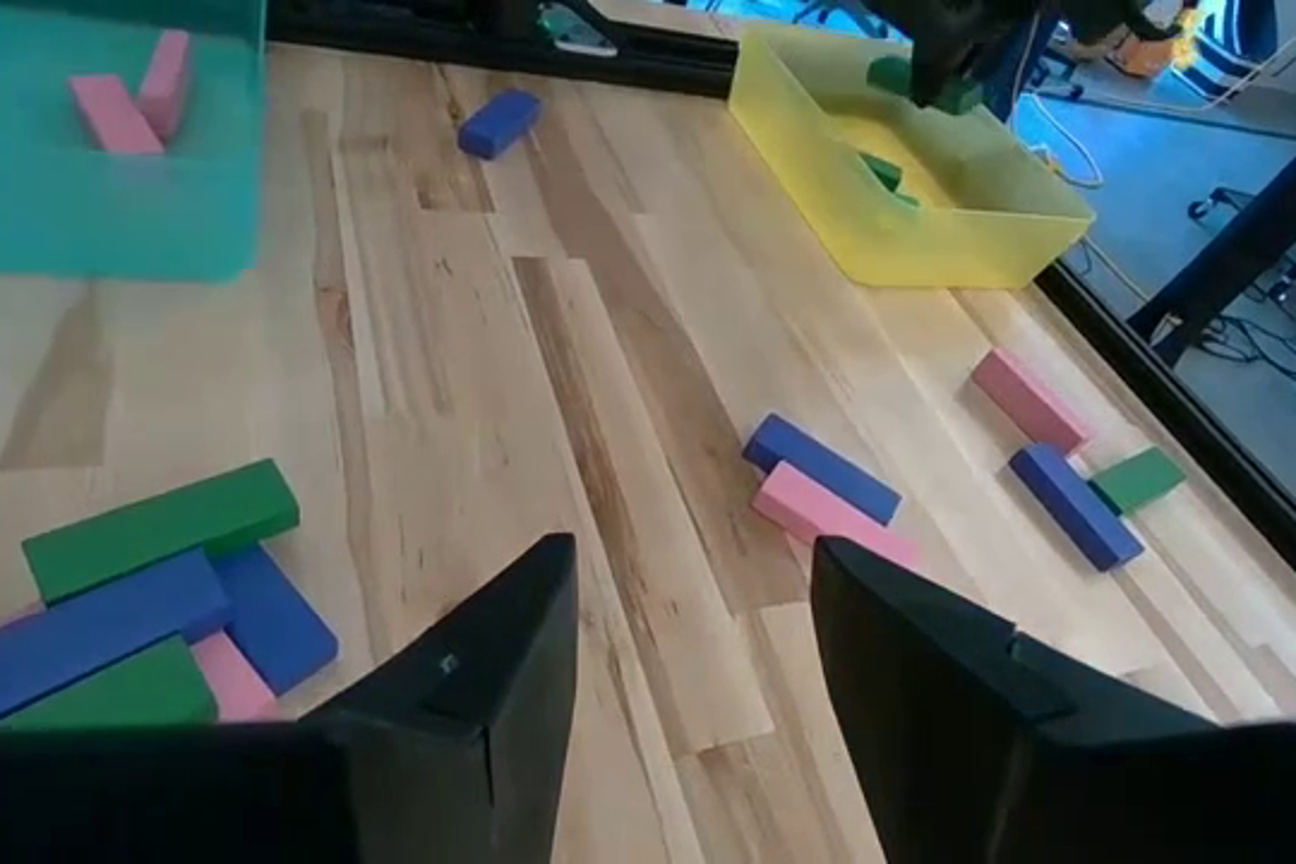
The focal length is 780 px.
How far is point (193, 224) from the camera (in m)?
0.333
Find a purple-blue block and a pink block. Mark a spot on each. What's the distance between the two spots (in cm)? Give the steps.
Purple-blue block: at (1083, 514), depth ≈ 40.6 cm
Pink block: at (800, 505), depth ≈ 35.1 cm
Difference across the image ≈ 16.0 cm
Depth difference = 40.6 - 35.1 = 5.5 cm
Straight-line distance = √(difference across the image² + depth difference²) = √(16.0² + 5.5²) = 16.9 cm
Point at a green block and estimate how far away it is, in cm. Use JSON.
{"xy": [219, 514], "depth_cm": 25.5}
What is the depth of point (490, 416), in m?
0.353
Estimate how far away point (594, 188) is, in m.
0.508
